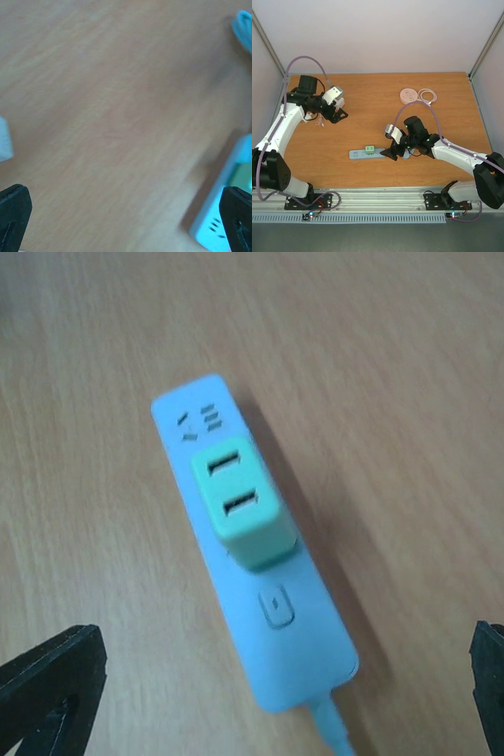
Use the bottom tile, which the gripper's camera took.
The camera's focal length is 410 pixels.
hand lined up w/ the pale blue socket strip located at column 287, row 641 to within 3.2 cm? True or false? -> False
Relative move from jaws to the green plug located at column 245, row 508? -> Approximately 1.4 cm to the left, 0.8 cm up and 5.6 cm forward.
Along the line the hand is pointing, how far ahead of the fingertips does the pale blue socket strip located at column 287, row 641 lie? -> Roughly 5.3 cm ahead of the tips.
